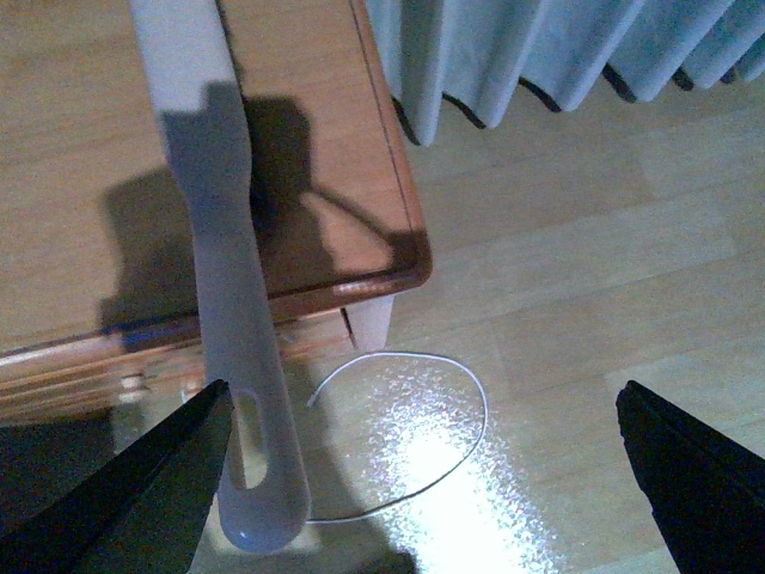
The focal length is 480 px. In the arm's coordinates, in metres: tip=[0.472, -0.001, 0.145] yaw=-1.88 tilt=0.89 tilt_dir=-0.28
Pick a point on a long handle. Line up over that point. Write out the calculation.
Long handle: at (240, 311)
Where the gripper would land: (399, 461)
Offset right in the image ~ -0.060 m
Offset up in the image ~ 0.036 m
Image right, in the arm's axes = (cos(yaw), sin(yaw)) = (cos(-1.88), sin(-1.88)) = (-0.304, -0.953)
Image up, in the arm's axes = (-sin(yaw), cos(yaw)) = (0.953, -0.304)
Move = offset right * image right + offset up * image up = -0.060 * (-0.304, -0.953) + 0.036 * (0.953, -0.304) = (0.053, 0.046) m
Goal = tip + move = (0.472, -0.001) + (0.053, 0.046) = (0.525, 0.045) m
Length of the move = sqrt(0.053**2 + 0.046**2) = 0.070 m
Lined up before the move (within 0.02 m)? 0.070 >= 0.02, so no
